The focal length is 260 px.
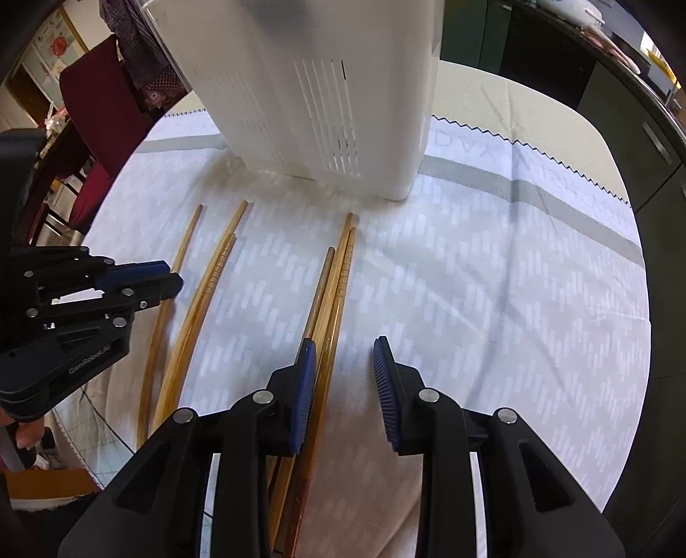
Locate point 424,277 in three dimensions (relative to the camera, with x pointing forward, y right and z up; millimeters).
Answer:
(143, 47, 3)

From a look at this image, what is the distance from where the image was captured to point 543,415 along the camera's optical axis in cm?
10.6

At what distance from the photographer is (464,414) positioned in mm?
70

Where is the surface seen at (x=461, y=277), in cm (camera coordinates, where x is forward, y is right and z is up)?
(13.9, 6.9, 0.4)

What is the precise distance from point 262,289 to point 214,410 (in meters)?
0.08

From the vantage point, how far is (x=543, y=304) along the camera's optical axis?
126 millimetres

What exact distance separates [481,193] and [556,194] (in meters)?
0.08

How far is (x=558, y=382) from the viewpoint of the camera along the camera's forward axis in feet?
0.36

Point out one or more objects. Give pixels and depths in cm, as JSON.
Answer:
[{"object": "white patterned cloth", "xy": [492, 300], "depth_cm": 13.3}, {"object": "white slotted holder", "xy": [322, 86], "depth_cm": 9.1}]

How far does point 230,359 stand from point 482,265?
0.16m

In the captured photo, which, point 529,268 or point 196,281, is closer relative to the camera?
point 529,268

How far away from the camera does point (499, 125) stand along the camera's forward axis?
6.95 inches

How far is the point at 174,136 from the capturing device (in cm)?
23.7

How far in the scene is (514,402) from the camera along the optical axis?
112 mm

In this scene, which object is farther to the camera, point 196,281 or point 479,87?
point 479,87

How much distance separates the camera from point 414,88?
0.260 feet

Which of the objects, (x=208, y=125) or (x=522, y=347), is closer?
(x=522, y=347)

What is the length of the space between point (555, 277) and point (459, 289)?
0.07 meters
